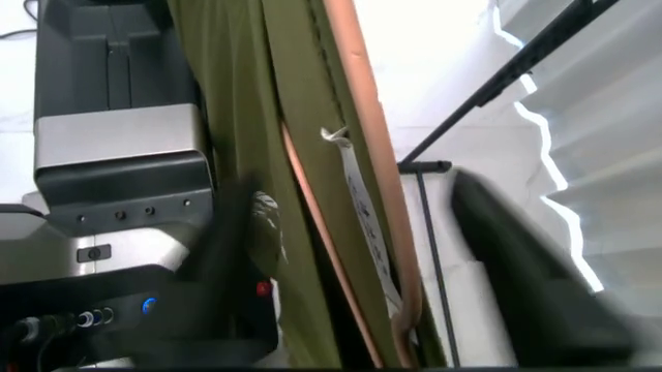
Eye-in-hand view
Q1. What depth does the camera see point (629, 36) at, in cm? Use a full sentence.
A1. The z-distance from the camera to point (629, 36) is 103.5 centimeters.

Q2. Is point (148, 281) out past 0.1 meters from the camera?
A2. yes

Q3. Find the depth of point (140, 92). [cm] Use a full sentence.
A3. From the lens, point (140, 92) is about 32.0 centimeters away.

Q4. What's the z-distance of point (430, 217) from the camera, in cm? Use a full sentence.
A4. From where the picture was taken, point (430, 217) is about 116.9 centimeters away.

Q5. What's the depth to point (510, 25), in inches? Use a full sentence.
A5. Point (510, 25) lies at roughly 57.7 inches from the camera.

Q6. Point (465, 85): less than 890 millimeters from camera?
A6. no

